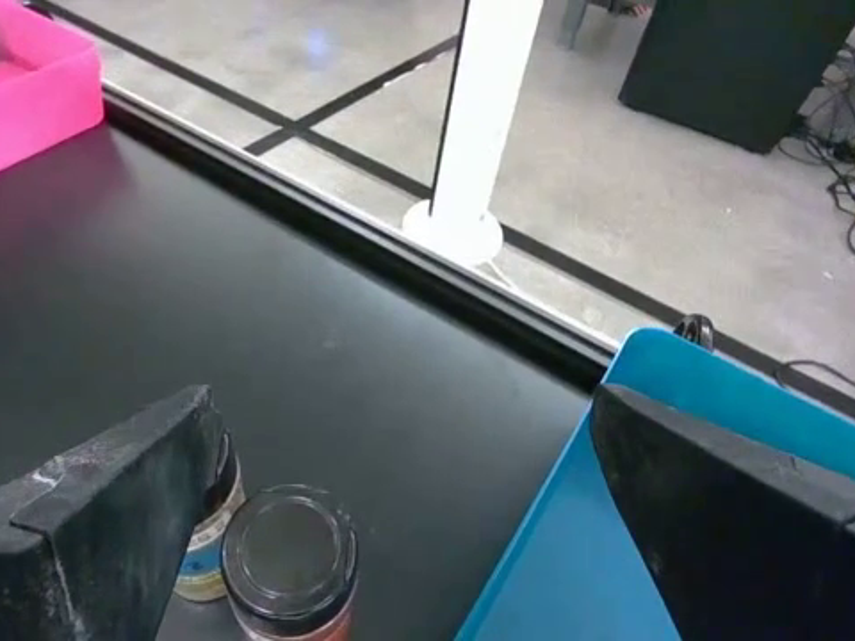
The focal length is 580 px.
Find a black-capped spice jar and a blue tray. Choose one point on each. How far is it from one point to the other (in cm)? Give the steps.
Black-capped spice jar: at (291, 536), depth ≈ 18.6 cm
Blue tray: at (569, 590), depth ≈ 27.7 cm
Difference in the image plane ≈ 13.7 cm
Depth difference = 27.7 - 18.6 = 9.1 cm
Distance = √(difference in the image plane² + depth difference²) = √(13.7² + 9.1²) = 16.4 cm
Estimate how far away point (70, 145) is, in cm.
50.1
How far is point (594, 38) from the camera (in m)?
2.783
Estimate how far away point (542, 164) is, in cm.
205.1
